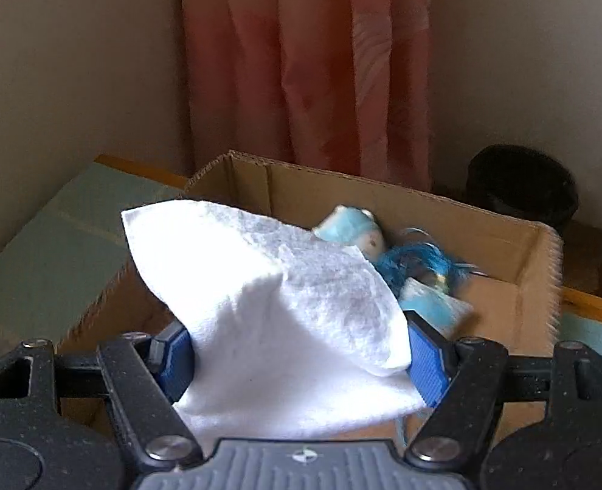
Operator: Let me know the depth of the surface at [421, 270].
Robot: I'd estimate 12.2in.
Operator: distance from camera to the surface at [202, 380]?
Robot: Roughly 4.3in.
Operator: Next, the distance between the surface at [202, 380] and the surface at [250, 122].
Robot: My estimate is 22.2in.
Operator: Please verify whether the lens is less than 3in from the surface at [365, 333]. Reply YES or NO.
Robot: NO
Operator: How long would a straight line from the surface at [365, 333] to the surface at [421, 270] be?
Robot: Best guess: 8.2in.
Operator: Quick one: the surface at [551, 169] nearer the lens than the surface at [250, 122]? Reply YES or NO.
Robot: NO
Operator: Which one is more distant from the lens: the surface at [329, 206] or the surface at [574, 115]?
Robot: the surface at [574, 115]
